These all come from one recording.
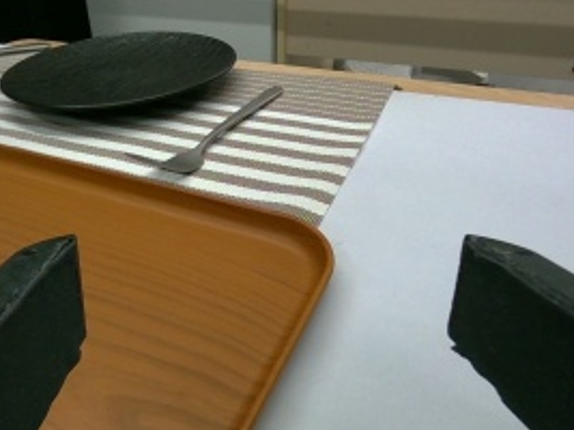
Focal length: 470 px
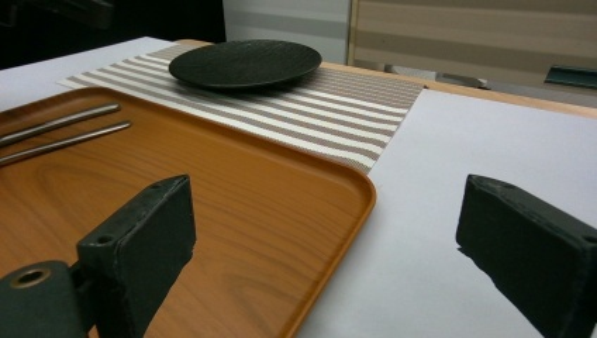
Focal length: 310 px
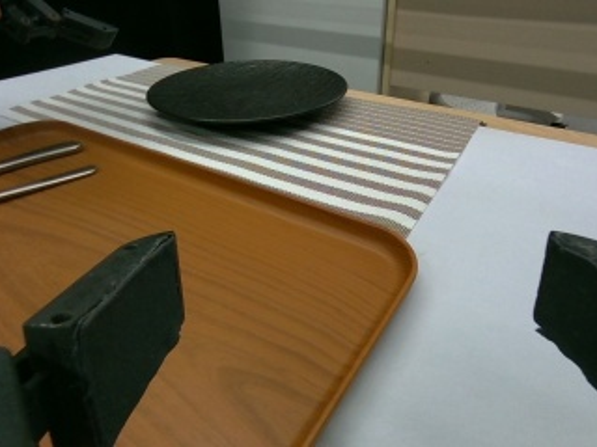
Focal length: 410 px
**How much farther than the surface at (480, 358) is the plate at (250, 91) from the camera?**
28.4 centimetres more distance.

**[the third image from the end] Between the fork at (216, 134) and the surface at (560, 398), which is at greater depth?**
Looks like the fork at (216, 134).

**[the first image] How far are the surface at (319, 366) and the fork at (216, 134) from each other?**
Approximately 20.1 centimetres.

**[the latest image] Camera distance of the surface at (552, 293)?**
I'd say 9.0 centimetres.

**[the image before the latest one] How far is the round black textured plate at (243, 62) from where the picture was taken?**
45.2 centimetres from the camera.

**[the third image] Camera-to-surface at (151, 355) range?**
I'd say 7.9 centimetres.

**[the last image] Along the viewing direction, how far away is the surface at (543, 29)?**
The depth is 115.3 centimetres.

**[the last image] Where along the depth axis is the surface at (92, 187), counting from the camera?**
Roughly 30.5 centimetres.

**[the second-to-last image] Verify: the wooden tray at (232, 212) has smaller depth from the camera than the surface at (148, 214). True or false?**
false

